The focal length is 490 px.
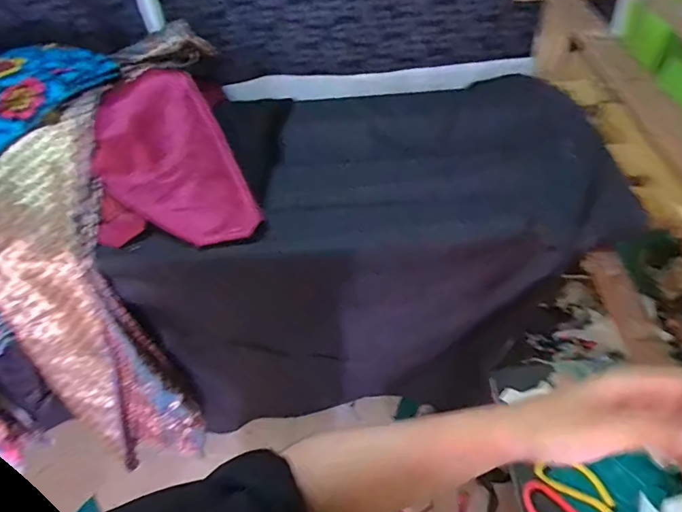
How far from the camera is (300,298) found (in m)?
1.012

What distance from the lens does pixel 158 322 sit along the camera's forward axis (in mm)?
983

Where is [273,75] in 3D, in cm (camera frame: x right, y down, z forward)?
(-18.0, -48.3, 129.1)

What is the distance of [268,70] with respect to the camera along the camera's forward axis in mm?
1276

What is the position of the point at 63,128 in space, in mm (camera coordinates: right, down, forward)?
(-526, -241, 907)

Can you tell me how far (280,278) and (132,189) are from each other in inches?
12.48

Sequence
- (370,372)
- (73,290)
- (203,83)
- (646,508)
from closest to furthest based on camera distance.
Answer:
1. (646,508)
2. (73,290)
3. (370,372)
4. (203,83)

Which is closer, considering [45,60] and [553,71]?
[45,60]

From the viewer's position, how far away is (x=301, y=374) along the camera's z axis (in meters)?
1.108

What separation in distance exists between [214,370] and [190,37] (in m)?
0.757

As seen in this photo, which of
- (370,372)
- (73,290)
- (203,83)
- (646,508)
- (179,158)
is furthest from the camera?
(203,83)

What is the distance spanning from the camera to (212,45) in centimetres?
117.7

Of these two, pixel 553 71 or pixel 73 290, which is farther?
pixel 553 71

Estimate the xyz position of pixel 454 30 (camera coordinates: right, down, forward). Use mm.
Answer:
(279, -555, 1200)

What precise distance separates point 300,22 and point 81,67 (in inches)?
19.48

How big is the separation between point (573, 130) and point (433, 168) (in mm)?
272

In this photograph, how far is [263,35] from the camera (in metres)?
1.222

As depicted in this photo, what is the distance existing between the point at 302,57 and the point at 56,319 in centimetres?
84.5

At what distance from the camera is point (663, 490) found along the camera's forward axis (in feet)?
2.309

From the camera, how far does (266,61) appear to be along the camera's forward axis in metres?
1.257

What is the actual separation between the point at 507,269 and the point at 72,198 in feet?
2.492

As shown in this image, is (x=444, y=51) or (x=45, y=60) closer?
(x=45, y=60)

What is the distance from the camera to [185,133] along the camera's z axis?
3.037 feet
